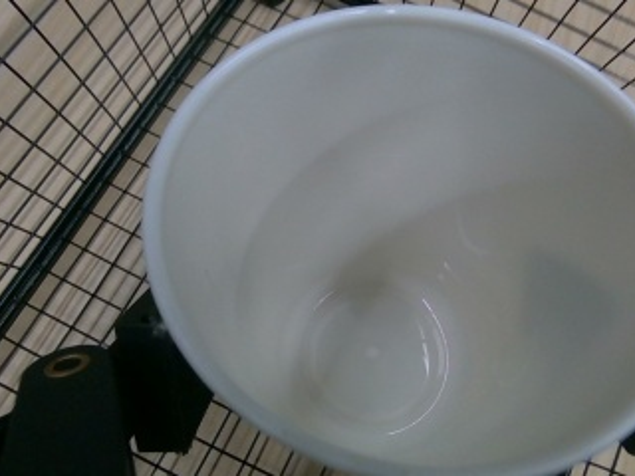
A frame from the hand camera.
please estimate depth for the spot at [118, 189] Roughly 17.9 cm from the viewpoint.
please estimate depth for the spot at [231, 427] Roughly 15.4 cm from the viewpoint.
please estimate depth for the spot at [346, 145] Roughly 8.1 cm from the viewpoint.
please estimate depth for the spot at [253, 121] Roughly 6.6 cm from the viewpoint.
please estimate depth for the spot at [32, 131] Roughly 18.6 cm from the viewpoint.
